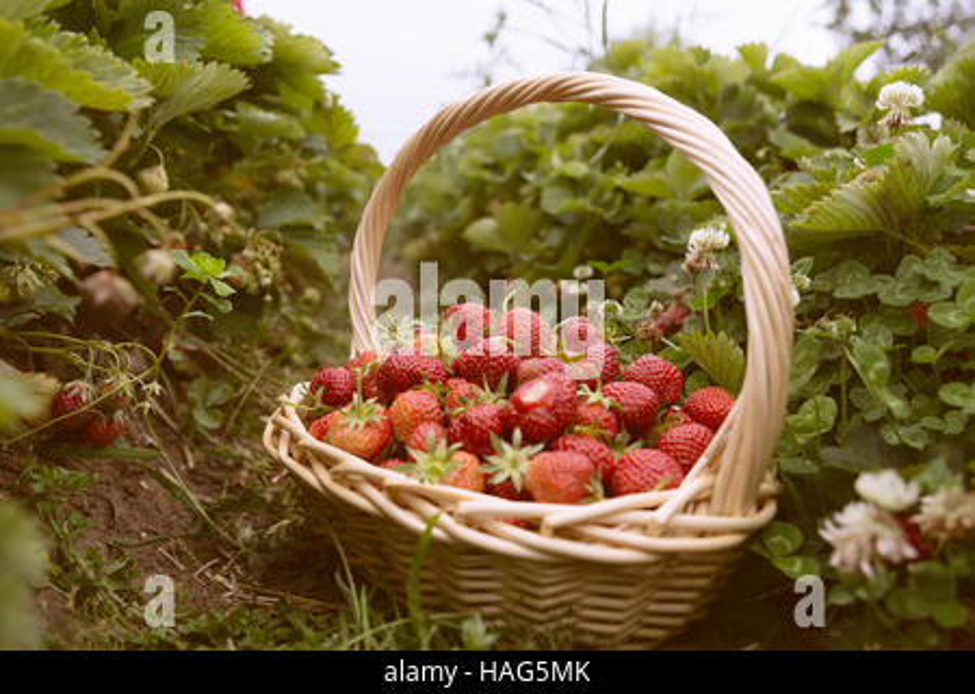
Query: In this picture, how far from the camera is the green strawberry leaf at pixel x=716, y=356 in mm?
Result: around 611 millimeters
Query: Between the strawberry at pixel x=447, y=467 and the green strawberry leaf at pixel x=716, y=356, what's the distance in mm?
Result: around 168 millimeters
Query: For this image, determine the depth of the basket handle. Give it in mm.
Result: around 520 millimeters
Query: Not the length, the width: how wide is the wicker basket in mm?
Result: around 243 millimeters
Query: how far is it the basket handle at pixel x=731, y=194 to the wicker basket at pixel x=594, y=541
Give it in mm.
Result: around 168 millimeters
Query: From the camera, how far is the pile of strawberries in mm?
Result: around 553 millimeters
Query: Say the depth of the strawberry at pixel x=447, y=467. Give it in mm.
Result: around 534 millimeters
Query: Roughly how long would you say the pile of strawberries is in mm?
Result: around 206 millimeters
